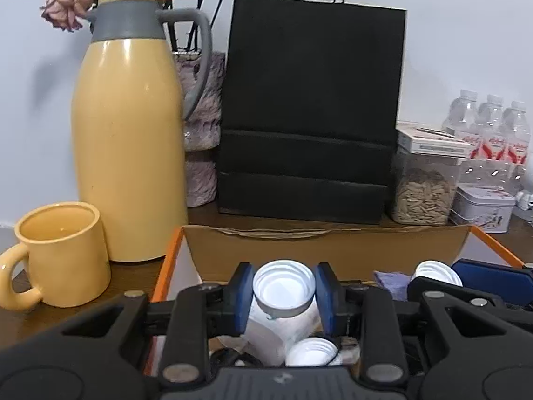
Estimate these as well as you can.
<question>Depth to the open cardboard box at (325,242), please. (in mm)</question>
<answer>~342 mm</answer>
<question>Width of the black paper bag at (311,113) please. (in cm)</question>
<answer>~25.2 cm</answer>
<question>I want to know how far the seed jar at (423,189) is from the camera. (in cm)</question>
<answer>~50.2 cm</answer>
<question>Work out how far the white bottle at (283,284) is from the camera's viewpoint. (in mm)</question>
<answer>~146 mm</answer>
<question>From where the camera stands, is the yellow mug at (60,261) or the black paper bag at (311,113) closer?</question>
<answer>the yellow mug</answer>
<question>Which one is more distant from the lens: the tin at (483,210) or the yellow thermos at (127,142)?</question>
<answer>the tin</answer>
